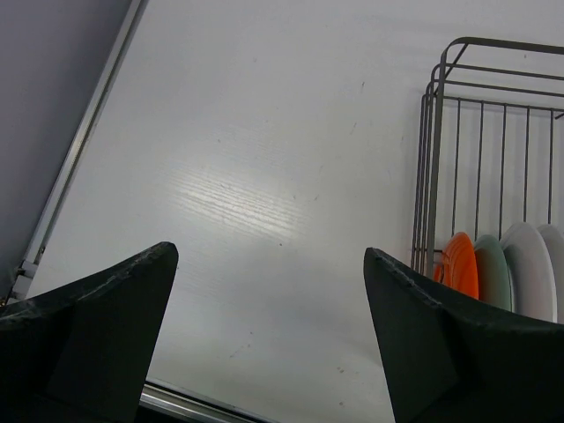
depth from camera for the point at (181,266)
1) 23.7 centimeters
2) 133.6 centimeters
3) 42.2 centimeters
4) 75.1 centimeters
3)
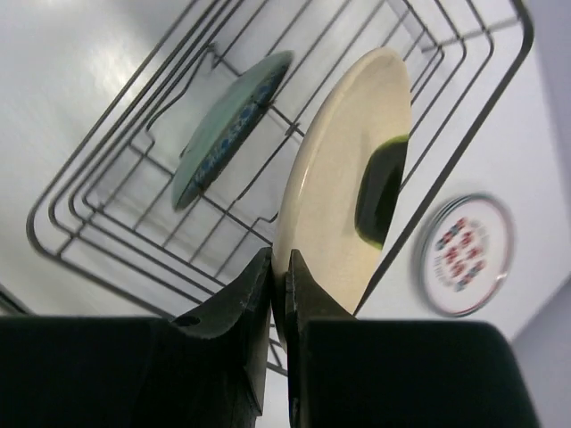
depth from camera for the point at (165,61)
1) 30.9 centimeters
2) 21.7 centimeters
1)
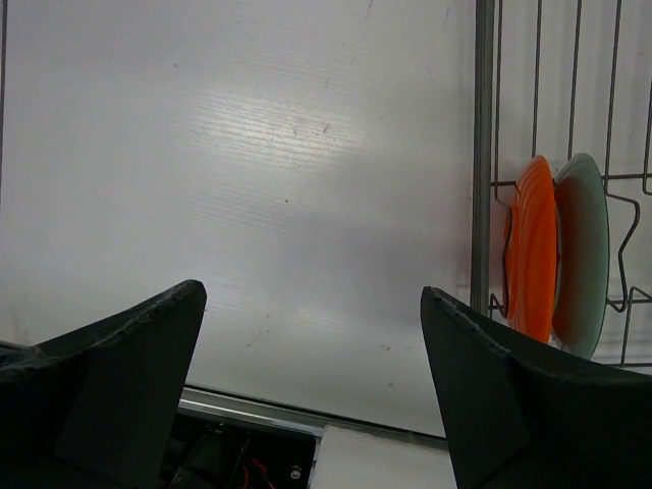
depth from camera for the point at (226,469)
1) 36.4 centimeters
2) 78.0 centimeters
1)
